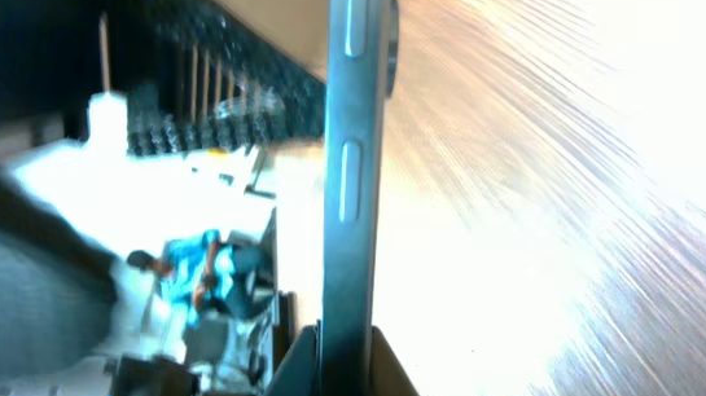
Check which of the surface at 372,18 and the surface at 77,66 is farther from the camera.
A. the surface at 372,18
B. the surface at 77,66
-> B
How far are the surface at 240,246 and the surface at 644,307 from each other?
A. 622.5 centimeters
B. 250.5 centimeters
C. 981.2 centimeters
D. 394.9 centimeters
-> B
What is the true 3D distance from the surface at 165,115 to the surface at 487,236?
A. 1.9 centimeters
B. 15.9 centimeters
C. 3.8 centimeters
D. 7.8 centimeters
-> B
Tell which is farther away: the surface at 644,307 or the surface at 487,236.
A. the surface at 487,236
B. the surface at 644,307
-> A
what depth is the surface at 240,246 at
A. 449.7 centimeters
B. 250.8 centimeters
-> B
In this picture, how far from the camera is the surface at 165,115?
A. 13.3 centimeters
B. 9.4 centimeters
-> A
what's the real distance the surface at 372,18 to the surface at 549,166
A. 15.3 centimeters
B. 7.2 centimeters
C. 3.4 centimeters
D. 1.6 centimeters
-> A
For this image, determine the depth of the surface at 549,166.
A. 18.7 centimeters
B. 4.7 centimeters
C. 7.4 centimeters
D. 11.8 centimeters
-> A
